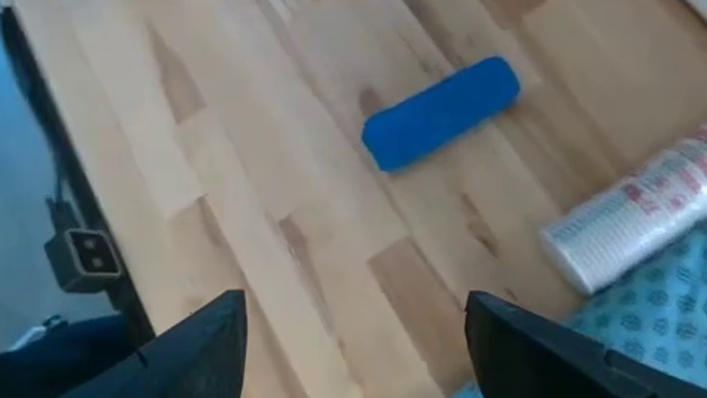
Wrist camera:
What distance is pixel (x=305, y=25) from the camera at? 40.7 cm
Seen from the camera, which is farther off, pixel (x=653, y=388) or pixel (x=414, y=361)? pixel (x=414, y=361)
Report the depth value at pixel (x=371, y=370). 34.0 cm
